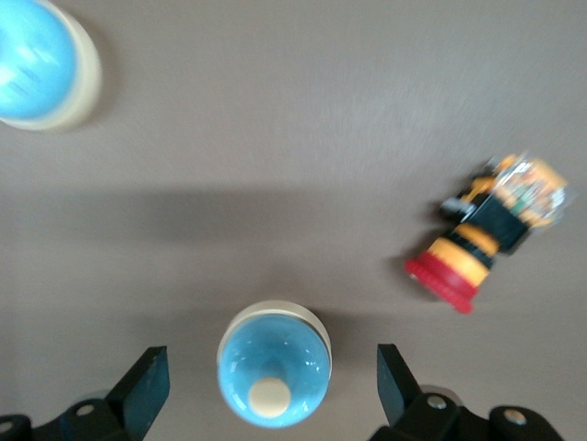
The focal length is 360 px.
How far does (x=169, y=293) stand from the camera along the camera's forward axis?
202 millimetres

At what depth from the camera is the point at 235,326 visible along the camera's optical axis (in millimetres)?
185

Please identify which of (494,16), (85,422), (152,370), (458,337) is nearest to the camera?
(85,422)

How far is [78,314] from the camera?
0.675ft

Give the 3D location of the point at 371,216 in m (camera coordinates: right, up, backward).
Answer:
(0.041, 0.003, -0.191)

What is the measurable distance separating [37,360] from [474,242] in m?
0.254

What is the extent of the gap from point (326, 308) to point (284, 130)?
0.100m

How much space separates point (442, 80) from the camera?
0.180 metres

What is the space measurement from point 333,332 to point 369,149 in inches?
4.07

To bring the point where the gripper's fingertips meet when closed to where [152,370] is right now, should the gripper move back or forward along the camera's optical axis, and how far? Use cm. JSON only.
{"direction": "back", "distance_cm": 3.2}

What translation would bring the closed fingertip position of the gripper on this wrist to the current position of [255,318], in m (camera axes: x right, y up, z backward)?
(-0.009, 0.011, -0.014)

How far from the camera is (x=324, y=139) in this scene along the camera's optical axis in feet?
0.611

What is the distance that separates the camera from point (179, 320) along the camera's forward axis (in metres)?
0.204

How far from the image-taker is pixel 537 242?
0.624 feet

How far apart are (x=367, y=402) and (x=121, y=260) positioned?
6.47 inches

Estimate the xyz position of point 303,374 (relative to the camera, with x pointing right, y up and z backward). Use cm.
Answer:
(0.3, -7.0, -16.4)

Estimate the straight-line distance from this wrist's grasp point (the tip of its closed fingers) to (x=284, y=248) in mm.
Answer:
56

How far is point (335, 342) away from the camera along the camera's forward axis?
20.3 cm

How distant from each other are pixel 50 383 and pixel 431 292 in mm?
232

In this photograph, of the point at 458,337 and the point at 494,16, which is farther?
the point at 458,337

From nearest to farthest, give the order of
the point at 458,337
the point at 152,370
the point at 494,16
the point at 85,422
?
the point at 85,422 → the point at 152,370 → the point at 494,16 → the point at 458,337

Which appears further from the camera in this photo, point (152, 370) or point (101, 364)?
point (101, 364)

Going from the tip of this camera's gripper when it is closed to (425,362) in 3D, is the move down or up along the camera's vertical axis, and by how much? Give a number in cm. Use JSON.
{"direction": "down", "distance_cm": 2.1}

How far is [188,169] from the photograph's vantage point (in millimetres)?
191

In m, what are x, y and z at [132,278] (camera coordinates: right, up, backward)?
(-0.093, -0.032, -0.201)

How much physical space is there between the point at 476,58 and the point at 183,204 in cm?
17.0

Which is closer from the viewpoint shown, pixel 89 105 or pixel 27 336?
pixel 89 105
